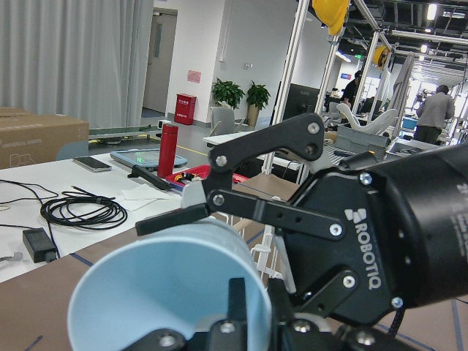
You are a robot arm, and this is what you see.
Right now, the light blue corner cup is 7.0 centimetres from the gripper tips.
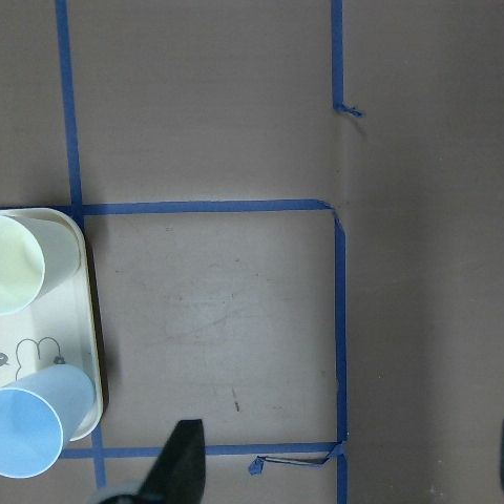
Right now, the light blue corner cup is 41.2 centimetres from the gripper tips.
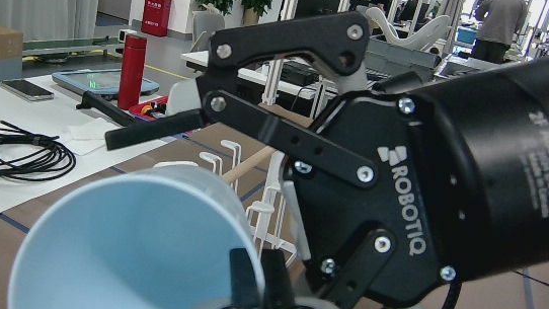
Right now, the light blue corner cup is 7.0 centimetres from the gripper tips.
